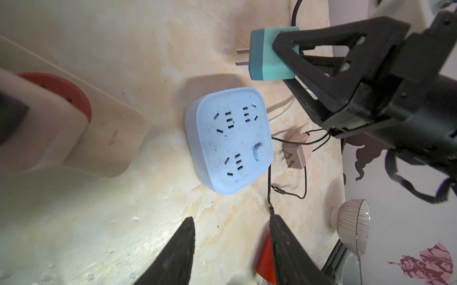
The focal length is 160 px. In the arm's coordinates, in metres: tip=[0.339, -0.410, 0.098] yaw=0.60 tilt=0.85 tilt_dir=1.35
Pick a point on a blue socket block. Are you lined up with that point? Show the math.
Blue socket block: at (231, 138)
Spot straight below the gripper: (177, 197)
Error right in the picture ≈ 0.041 m
Error up in the picture ≈ 0.054 m
Picture right, in the arm's axes = (cos(yaw), sin(yaw)) = (cos(0.60), sin(0.60)) = (0.825, 0.565)
Picture up, in the arm's axes = (-sin(yaw), cos(yaw)) = (-0.565, 0.825)
Move = error right × picture right + error up × picture up = 0.041 × (0.825, 0.565) + 0.054 × (-0.565, 0.825) = (0.003, 0.068) m
Target = tip + move = (0.339, -0.410) + (0.003, 0.068) = (0.342, -0.342) m
Distance to move = √(0.003² + 0.068²) = 0.068 m
Lined up (within 0.02 m)? 0.068 ≥ 0.02, so no
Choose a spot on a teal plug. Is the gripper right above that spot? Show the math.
Teal plug: at (262, 59)
Spot straight below the gripper: (177, 197)
Error right in the picture ≈ 0.054 m
Error up in the picture ≈ 0.123 m
Picture right, in the arm's axes = (cos(yaw), sin(yaw)) = (cos(0.60), sin(0.60)) = (0.825, 0.565)
Picture up, in the arm's axes = (-sin(yaw), cos(yaw)) = (-0.565, 0.825)
Move = error right × picture right + error up × picture up = 0.054 × (0.825, 0.565) + 0.123 × (-0.565, 0.825) = (-0.025, 0.132) m
Target = tip + move = (0.339, -0.410) + (-0.025, 0.132) = (0.314, -0.278) m
Distance to move = √((-0.025)² + 0.132²) = 0.134 m
Lined up (within 0.02 m)? 0.134 ≥ 0.02, so no
